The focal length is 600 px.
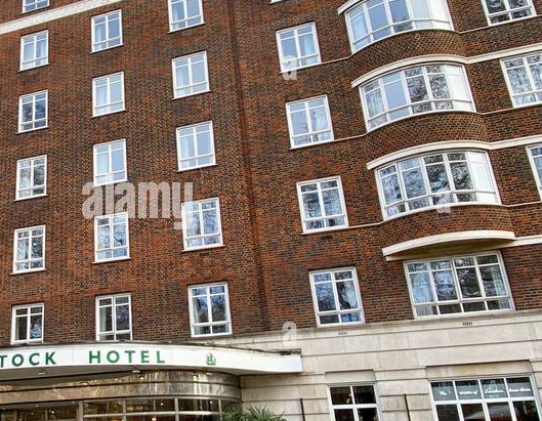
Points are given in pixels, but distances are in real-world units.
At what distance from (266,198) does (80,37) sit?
40.5ft

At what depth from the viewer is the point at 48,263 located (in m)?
22.9

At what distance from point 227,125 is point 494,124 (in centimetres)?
915

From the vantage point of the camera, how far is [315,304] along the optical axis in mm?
21226

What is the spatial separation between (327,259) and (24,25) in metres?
18.8

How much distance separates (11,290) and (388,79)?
1638 centimetres

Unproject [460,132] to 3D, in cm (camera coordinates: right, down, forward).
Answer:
(582, -244, 2143)

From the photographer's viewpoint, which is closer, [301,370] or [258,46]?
[301,370]

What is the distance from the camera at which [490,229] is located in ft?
66.7

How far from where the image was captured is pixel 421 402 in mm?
19606

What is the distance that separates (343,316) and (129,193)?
9.49 m

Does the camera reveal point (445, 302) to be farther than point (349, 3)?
No

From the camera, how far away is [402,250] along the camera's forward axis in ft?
67.3

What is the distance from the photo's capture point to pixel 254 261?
2200cm

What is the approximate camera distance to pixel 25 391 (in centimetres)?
1802

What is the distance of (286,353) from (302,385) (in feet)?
3.76

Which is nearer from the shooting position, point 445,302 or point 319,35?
point 445,302

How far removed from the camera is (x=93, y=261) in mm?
22672

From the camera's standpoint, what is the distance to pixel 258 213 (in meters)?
22.7

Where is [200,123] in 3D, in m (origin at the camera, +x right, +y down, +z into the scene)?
(-2.99, -3.50, 24.45)

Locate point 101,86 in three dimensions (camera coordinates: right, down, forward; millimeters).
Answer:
(-7557, -5513, 25974)
